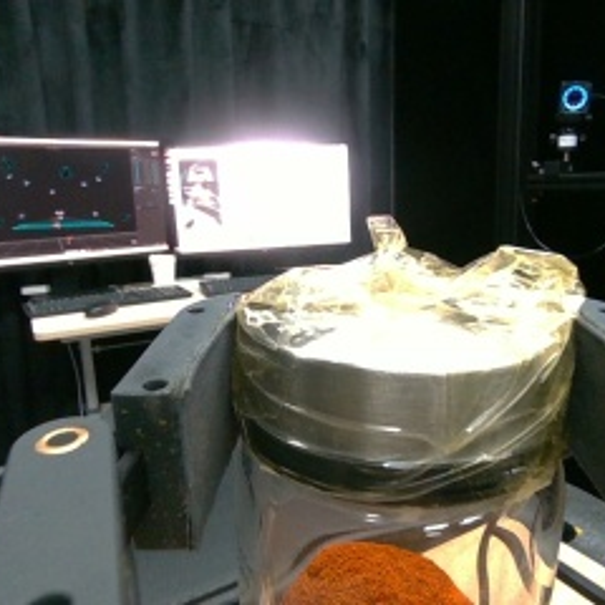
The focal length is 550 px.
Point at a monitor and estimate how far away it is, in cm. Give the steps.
Position in the image: (44, 200)
Opposite edges: (42, 139), (53, 262)
Size in the image = √((53 - 42)² + (262 - 139)²) = 123 px
True size ≈ 37.2 cm
Distance from the camera = focal length × true size / size in the image = 550 × 37.2 / 123 = 166.3 cm
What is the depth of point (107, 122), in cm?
190.0
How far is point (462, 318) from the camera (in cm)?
8.4
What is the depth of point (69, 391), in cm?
188.2
